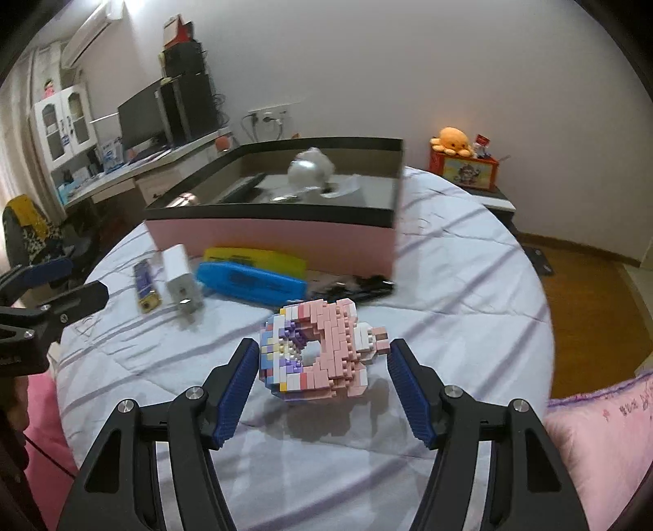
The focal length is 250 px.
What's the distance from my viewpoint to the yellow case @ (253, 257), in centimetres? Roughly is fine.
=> 20 cm
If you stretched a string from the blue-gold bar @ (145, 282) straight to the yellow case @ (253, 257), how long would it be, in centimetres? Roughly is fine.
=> 12 cm
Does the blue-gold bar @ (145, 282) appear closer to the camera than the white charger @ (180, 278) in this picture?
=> No
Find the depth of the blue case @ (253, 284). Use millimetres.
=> 182 mm
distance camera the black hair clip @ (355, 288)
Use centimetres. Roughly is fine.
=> 18 cm
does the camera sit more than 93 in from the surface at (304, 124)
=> No
